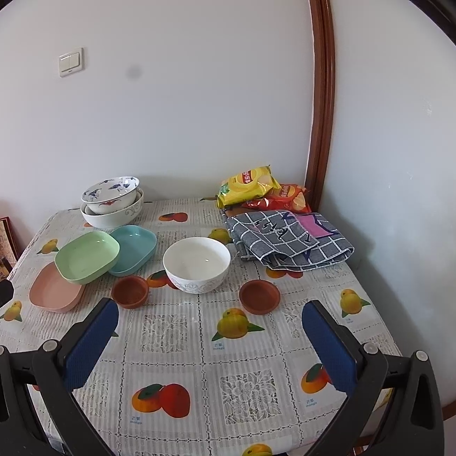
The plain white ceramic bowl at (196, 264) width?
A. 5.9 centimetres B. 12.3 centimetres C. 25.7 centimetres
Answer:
B
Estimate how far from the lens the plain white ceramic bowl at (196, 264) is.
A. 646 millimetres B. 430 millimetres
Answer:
B
